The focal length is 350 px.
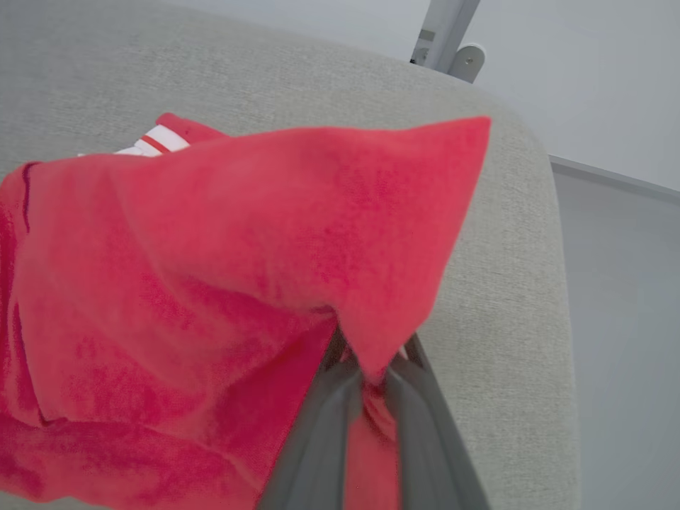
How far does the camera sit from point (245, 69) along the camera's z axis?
294 millimetres

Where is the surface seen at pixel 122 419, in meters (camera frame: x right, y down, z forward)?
(-0.090, 0.069, 0.150)

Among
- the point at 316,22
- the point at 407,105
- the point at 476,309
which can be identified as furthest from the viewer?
the point at 316,22

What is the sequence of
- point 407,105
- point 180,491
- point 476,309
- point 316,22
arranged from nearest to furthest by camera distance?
point 180,491 < point 476,309 < point 407,105 < point 316,22

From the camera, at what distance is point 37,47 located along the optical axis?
267mm

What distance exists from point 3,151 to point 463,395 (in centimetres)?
33.1

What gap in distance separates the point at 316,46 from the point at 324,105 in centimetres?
7.7

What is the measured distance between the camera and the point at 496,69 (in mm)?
521

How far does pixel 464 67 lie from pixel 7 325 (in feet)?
1.884

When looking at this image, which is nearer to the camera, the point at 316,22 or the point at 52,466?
the point at 52,466

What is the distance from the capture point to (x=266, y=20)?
0.432 meters

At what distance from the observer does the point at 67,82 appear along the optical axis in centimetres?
25.7

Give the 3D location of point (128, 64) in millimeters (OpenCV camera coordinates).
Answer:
(-162, -146, 274)

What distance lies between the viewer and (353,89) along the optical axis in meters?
0.310

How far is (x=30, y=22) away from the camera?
0.277 m

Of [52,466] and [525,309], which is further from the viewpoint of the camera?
[525,309]

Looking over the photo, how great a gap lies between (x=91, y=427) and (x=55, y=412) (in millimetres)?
16

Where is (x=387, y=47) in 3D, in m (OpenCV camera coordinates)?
(0.064, -0.278, 0.460)

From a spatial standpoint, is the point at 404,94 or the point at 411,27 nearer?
the point at 404,94

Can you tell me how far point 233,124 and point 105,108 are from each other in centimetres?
8.7

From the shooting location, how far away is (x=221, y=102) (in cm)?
27.3

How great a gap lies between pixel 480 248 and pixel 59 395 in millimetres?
263

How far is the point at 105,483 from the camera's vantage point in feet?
0.507
